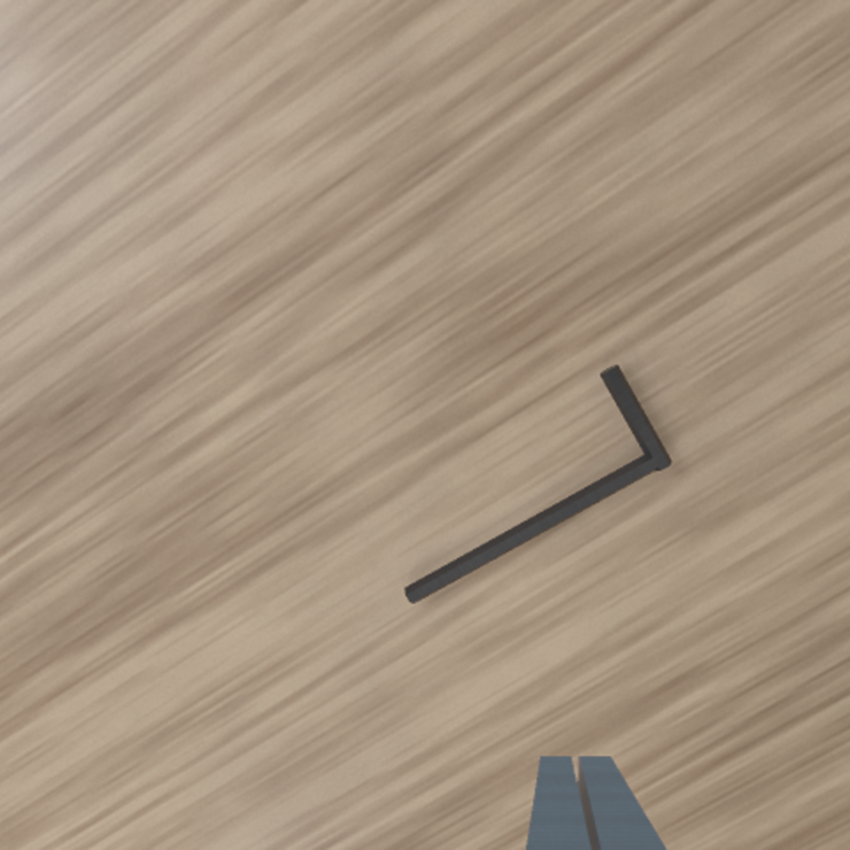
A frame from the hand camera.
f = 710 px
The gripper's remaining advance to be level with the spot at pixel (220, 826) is 0.12 metres.
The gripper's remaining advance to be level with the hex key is 0.12 metres.
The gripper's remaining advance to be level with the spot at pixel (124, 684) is 0.12 metres.
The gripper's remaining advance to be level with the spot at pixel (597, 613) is 0.12 metres.
